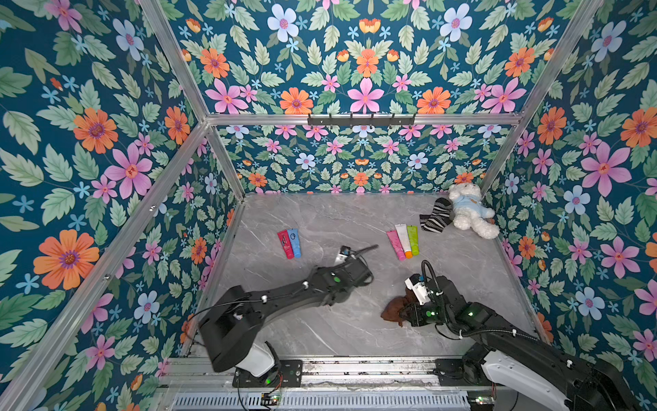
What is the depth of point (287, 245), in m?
1.02
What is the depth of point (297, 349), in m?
0.80
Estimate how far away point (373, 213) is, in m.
1.15
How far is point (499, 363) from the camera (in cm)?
61.4
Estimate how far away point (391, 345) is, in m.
0.81
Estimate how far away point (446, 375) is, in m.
0.74
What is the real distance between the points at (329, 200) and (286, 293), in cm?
74.0
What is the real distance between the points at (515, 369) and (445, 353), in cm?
24.2
